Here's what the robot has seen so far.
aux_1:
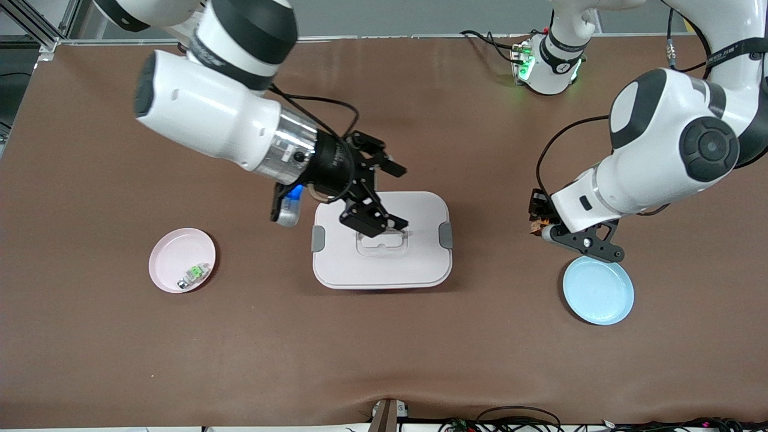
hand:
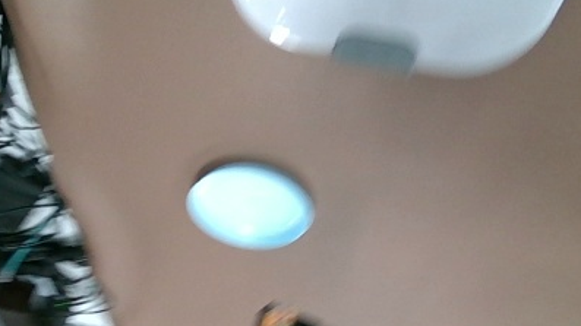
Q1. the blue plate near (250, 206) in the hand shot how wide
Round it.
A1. That'd be about 20 centimetres.

